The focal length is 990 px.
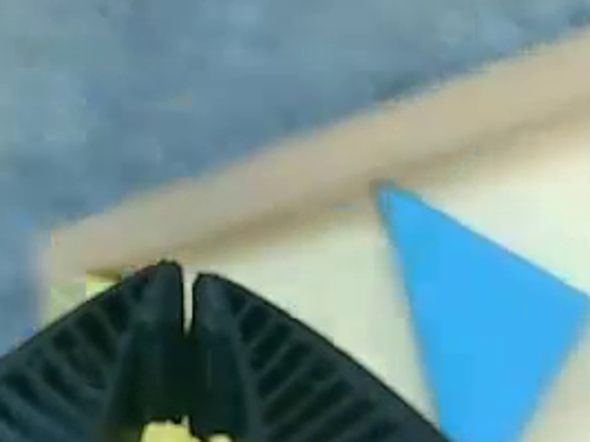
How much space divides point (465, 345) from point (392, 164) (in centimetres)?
3.0

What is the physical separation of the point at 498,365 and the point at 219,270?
0.051 meters

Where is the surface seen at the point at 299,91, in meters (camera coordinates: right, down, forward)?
(0.001, -0.022, 0.171)

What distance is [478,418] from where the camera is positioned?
0.142m

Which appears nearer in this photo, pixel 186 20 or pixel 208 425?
pixel 208 425

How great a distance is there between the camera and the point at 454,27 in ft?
0.523

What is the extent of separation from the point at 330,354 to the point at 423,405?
0.161 feet

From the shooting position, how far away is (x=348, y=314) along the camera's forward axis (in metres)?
0.161

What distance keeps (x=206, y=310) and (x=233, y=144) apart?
6.3 centimetres

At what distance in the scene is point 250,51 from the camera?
0.175 metres

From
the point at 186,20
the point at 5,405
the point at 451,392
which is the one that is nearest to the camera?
the point at 5,405

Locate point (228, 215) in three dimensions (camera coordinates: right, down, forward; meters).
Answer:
(-0.011, -0.001, 0.164)

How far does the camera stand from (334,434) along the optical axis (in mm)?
99

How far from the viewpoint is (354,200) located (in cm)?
16.0

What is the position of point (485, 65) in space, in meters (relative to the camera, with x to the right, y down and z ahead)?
(0.030, -0.025, 0.157)

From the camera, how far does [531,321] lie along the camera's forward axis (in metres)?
0.141

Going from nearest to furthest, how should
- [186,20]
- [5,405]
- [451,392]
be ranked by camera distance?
[5,405], [451,392], [186,20]

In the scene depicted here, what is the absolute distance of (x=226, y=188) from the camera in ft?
0.543

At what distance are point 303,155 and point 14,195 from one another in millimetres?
66

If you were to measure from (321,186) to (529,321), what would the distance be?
38mm

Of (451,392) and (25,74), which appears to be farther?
(25,74)

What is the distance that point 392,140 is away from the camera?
0.514ft

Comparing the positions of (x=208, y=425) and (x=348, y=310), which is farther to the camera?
(x=348, y=310)
